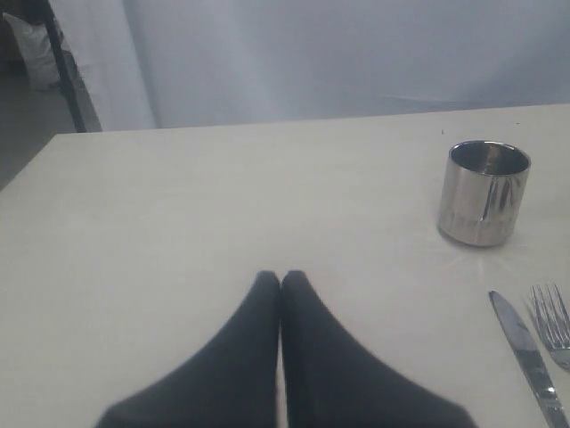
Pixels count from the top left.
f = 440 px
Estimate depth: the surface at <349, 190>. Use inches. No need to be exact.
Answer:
20 inches
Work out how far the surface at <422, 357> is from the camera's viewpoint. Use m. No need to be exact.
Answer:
0.31 metres
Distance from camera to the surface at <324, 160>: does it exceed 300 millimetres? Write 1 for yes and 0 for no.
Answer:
1
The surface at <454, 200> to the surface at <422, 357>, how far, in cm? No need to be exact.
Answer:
15 centimetres
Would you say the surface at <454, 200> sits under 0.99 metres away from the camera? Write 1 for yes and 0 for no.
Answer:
1
